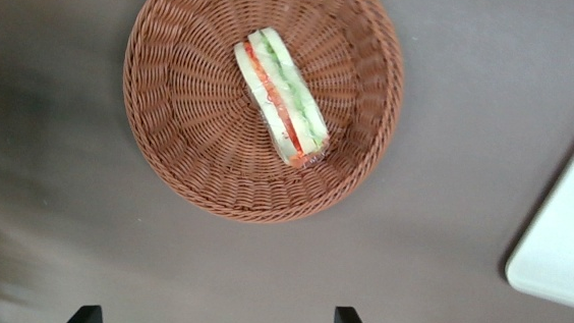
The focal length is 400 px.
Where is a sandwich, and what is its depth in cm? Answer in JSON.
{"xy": [281, 96], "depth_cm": 37.7}
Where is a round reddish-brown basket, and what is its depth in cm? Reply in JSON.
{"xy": [166, 141], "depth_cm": 46.9}
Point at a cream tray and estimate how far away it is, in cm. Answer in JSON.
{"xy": [548, 258], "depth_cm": 51.4}
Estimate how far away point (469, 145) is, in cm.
47.2
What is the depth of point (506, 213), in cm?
50.0
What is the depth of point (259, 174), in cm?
49.3
